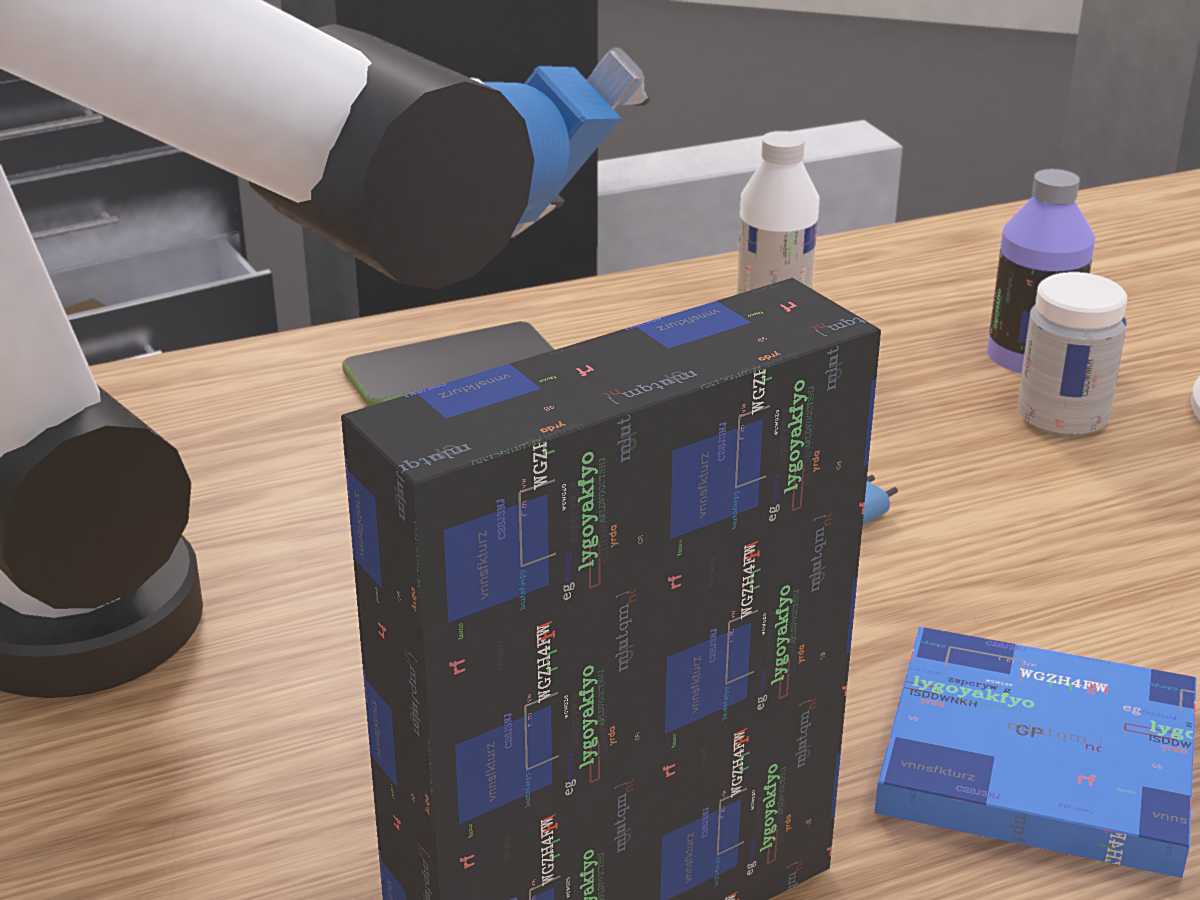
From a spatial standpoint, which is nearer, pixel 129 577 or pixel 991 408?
pixel 129 577

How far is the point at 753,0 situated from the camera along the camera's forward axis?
4.43 m

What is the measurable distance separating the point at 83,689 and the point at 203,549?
145 millimetres

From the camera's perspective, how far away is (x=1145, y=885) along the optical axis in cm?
82.8

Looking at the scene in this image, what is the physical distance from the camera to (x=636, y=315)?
1.33m

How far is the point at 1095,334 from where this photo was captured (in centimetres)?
113.2

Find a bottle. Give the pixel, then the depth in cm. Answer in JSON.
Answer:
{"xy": [1036, 258], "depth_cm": 120.4}

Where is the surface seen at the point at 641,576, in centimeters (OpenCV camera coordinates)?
(1.6, 4.8, 67.2)

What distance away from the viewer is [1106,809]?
84.1cm

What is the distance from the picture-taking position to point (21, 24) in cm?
76.8

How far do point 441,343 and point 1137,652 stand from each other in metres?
0.54

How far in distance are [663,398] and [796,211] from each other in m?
0.63

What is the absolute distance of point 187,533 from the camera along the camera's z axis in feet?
3.53

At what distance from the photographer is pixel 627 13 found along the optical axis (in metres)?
4.39

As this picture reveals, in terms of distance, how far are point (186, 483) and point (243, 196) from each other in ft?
8.45

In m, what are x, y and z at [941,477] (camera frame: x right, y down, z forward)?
(0.219, 0.018, 1.132)

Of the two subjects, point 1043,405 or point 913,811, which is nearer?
point 913,811
